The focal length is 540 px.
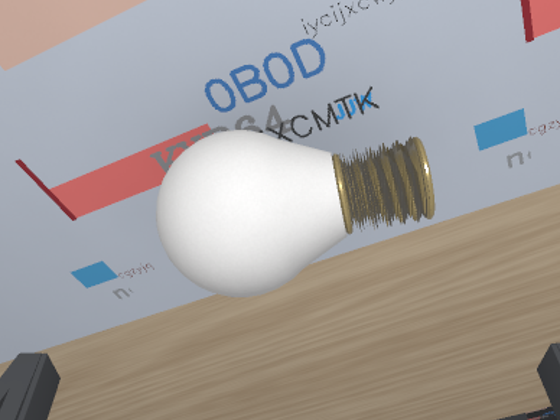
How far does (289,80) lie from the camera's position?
167mm

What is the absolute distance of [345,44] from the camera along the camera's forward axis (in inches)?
6.28

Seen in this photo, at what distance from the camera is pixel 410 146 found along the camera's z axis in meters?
0.160

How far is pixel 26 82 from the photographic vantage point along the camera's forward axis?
0.165 meters

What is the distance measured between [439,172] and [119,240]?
124 mm

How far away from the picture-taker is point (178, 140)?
180 mm

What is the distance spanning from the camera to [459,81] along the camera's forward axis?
6.63 inches

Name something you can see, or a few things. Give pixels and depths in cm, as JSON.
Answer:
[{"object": "bulb", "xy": [277, 205], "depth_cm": 14.5}]

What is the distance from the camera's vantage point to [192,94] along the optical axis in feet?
0.554

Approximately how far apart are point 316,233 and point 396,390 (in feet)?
0.577

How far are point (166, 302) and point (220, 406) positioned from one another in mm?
95

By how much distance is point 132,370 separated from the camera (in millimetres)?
270

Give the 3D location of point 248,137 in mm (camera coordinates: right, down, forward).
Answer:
(-9, -21, 154)

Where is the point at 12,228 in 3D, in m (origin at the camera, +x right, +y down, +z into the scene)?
(-0.102, 0.007, 0.203)
